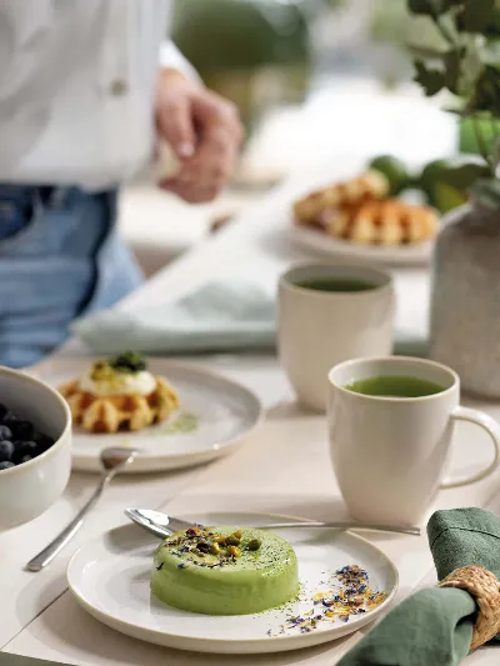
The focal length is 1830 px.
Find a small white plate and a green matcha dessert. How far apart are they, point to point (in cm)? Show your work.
Small white plate: pixel (163, 624), depth ≈ 107.4 cm
Green matcha dessert: pixel (225, 570), depth ≈ 108.0 cm
Gap in the image plane ≈ 4.8 cm
Depth gap = 108.0 - 107.4 = 0.6 cm
Distance = sqrt(gap in the image plane^2 + depth gap^2) = sqrt(4.8^2 + 0.6^2) = 4.8 cm
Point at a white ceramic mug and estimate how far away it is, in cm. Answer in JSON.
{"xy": [330, 325], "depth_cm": 139.0}
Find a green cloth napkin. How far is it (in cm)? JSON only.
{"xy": [200, 325], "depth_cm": 155.8}
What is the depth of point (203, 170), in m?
1.828
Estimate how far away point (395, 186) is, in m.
1.987
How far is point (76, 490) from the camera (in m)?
1.266
